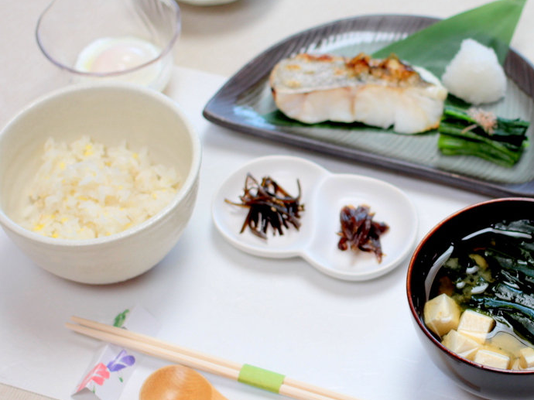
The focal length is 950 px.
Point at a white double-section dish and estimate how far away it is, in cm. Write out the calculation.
Location: (320, 217)
Edge pixels: (215, 197), (415, 236)
Size in the image = √((415 - 215)² + (236 - 197)²) = 204 px
Real size ≈ 12.7 cm
Depth = focal length · real size / size in the image = 950 · 12.7 / 204 = 59.1 cm
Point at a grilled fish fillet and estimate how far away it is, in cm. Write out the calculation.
Location: (358, 92)
Edge pixels: (270, 81), (442, 103)
Size in the image = √((442 - 270)² + (103 - 81)²) = 173 px
Real size ≈ 11.8 cm
Depth = focal length · real size / size in the image = 950 · 11.8 / 173 = 64.8 cm
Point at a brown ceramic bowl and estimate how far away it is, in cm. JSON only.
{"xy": [529, 377], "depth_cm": 45.0}
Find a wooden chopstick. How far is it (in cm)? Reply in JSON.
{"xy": [285, 388], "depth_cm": 51.1}
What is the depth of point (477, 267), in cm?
50.5
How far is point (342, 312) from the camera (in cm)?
54.8
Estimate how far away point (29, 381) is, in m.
0.528
